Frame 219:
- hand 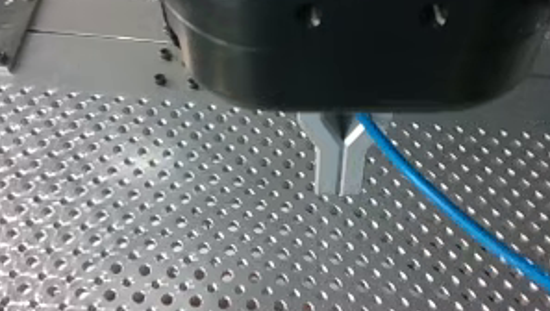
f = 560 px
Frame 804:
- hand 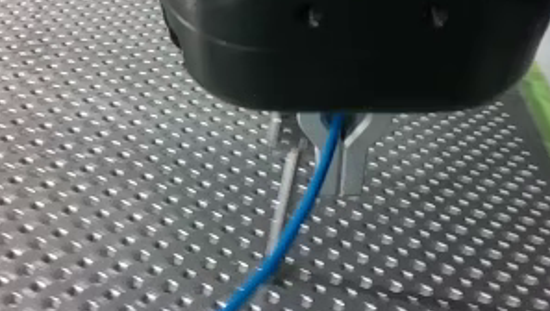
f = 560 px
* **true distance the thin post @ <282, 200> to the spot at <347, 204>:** 112 mm.
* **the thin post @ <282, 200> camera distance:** 312 mm.
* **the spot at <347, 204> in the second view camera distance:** 413 mm.
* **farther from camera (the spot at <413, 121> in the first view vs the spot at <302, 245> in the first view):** The spot at <413, 121> in the first view.
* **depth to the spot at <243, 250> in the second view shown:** 362 mm.
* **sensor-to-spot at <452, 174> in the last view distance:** 463 mm.
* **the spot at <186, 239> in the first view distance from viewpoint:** 430 mm.
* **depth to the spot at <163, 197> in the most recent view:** 388 mm.
